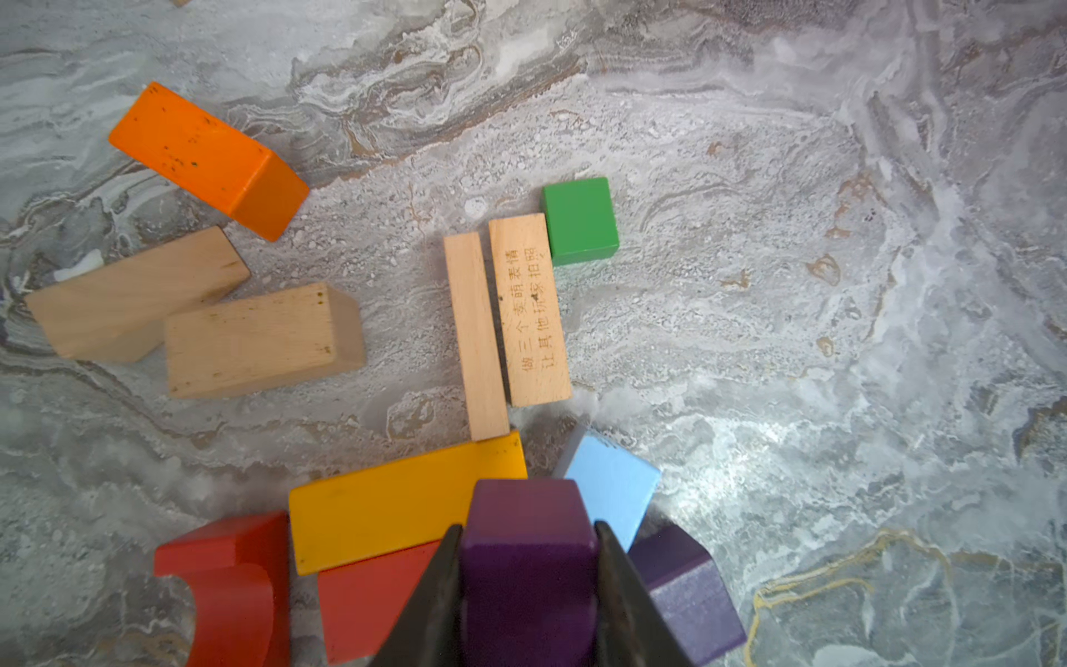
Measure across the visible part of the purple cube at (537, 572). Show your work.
True size ≈ 2.9 cm
Endpoints: (462, 572), (596, 572)
Size in the image = 596 − 462 = 134 px
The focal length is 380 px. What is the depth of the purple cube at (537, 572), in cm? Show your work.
Distance = focal length × true size ÷ size in the image = 380 × 2.9 ÷ 134 = 8.2 cm
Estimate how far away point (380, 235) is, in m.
0.17
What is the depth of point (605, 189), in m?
0.16
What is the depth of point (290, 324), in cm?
13.7
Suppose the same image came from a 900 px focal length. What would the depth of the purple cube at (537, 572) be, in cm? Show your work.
Distance = focal length × true size ÷ size in the image = 900 × 2.9 ÷ 134 = 19.5 cm
